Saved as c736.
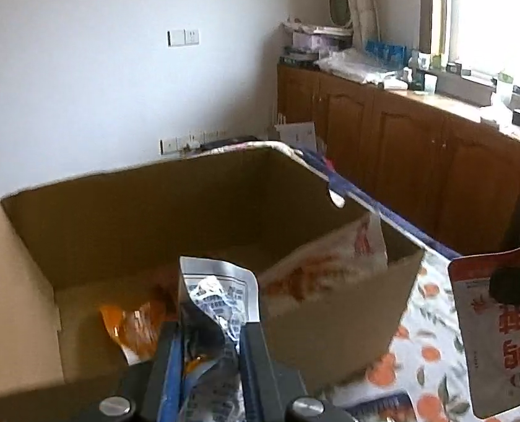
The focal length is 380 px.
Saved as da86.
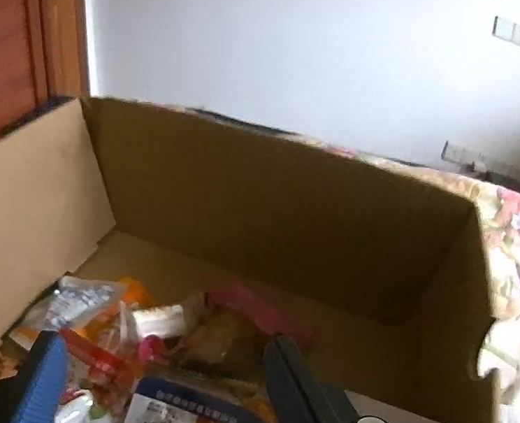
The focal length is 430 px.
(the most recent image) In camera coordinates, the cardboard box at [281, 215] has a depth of 30.8 centimeters.
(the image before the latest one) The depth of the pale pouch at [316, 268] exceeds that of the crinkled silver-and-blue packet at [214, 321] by 19.1 centimeters.
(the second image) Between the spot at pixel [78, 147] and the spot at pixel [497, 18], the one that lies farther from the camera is the spot at pixel [497, 18].
